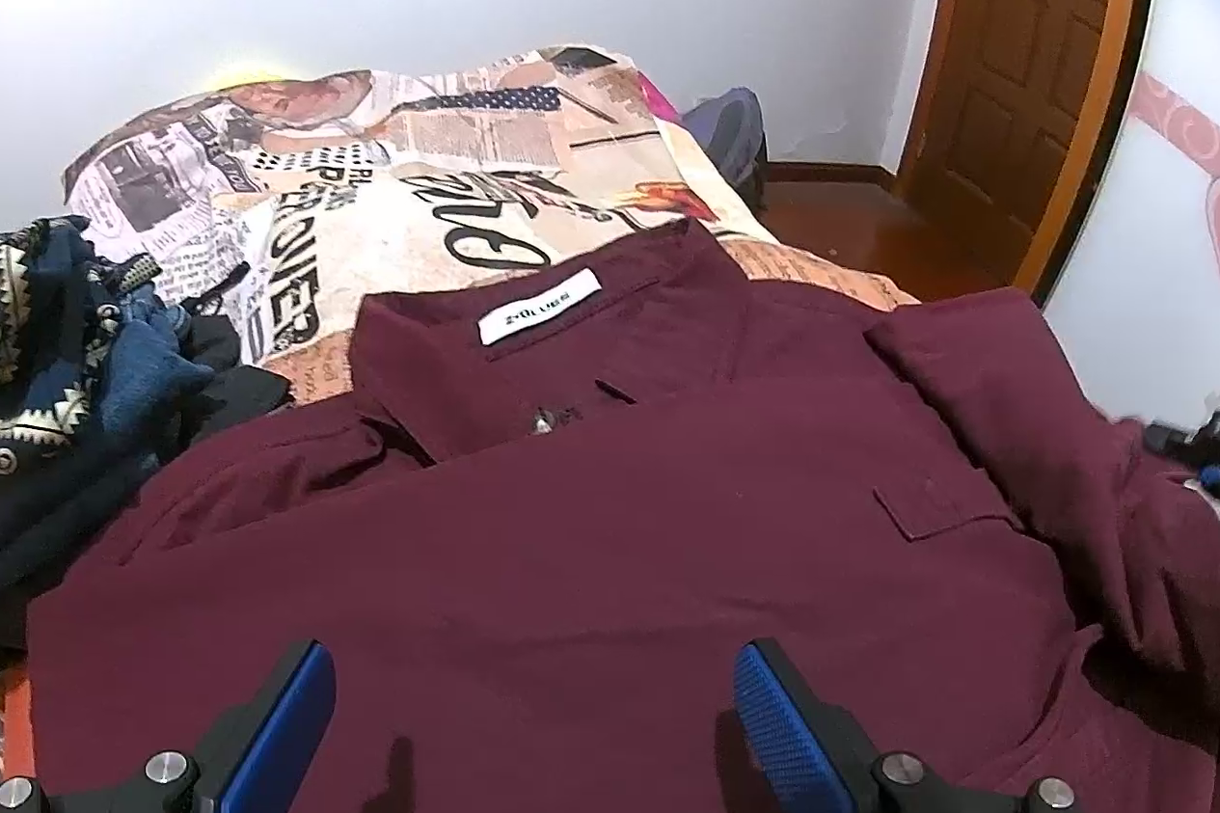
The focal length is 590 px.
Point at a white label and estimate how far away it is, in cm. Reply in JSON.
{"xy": [539, 313], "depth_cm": 27.5}
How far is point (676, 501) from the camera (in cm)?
19.4
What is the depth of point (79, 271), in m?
0.214
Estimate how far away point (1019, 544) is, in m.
0.157
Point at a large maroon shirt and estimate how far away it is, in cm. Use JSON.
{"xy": [582, 564], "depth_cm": 18.8}
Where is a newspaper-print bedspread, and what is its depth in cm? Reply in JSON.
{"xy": [438, 159], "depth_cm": 52.7}
